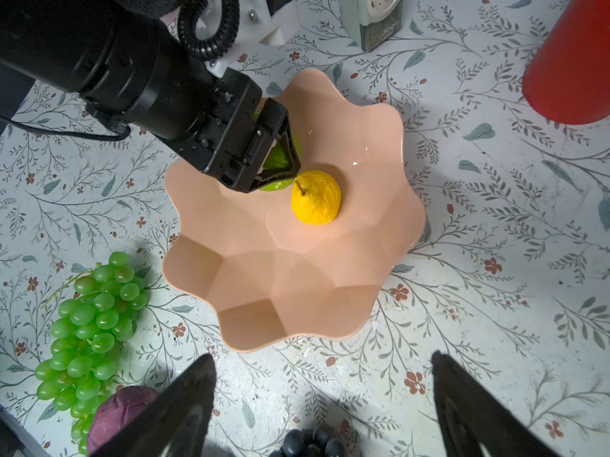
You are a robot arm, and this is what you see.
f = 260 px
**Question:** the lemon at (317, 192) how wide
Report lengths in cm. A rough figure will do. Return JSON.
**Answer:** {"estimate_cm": 5}

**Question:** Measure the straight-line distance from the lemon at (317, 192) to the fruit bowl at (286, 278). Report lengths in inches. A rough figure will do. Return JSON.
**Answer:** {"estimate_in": 4}

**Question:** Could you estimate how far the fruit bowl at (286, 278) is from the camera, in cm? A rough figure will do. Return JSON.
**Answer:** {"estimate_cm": 27}

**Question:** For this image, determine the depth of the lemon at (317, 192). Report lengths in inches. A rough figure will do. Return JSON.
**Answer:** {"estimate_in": 10}

